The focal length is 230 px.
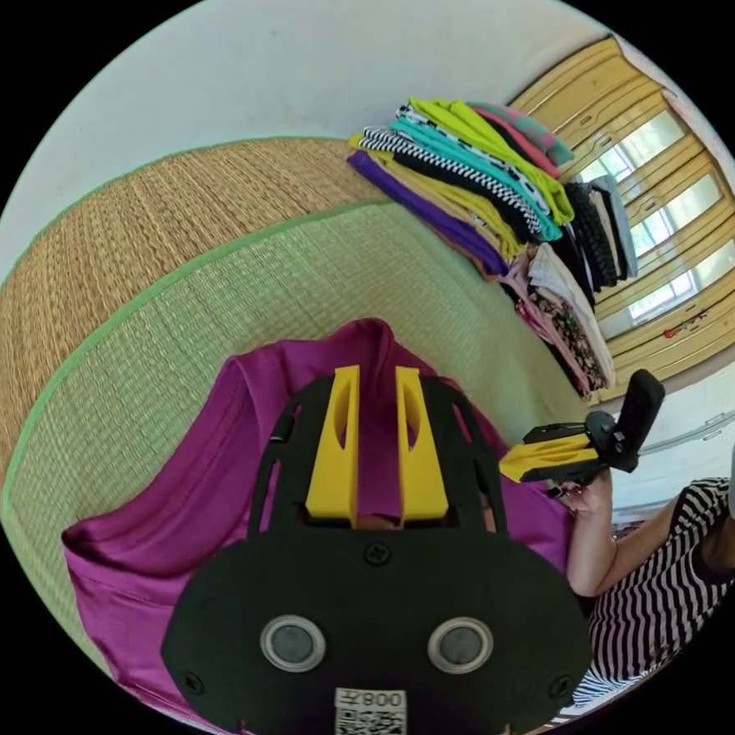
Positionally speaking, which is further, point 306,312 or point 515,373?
point 515,373

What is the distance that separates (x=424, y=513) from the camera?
5.9 centimetres

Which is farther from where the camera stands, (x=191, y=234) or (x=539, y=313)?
(x=539, y=313)

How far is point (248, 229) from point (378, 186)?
0.29 metres

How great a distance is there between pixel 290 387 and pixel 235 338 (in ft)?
0.21

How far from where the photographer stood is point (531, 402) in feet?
1.15

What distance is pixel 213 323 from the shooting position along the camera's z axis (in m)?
0.17

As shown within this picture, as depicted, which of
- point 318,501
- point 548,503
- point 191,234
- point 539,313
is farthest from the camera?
point 539,313

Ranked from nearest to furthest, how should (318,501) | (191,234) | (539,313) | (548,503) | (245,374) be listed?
1. (318,501)
2. (245,374)
3. (191,234)
4. (548,503)
5. (539,313)

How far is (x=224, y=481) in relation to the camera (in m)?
0.14

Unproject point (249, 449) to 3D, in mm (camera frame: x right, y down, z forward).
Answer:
(-86, 58, 150)

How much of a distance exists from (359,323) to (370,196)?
0.956 feet

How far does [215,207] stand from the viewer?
206 mm

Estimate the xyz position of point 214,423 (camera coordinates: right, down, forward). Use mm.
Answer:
(-111, 39, 145)

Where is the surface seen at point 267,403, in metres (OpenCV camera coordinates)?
(-0.073, 0.026, 0.159)

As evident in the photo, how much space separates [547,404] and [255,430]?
1.630 ft

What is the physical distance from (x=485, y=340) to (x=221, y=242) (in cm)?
38.4

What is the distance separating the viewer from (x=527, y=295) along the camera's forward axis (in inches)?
17.49

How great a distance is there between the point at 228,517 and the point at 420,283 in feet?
1.11

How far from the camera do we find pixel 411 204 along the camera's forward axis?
36.9 cm

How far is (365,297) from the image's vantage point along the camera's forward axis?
0.849ft

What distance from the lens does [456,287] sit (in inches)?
14.02
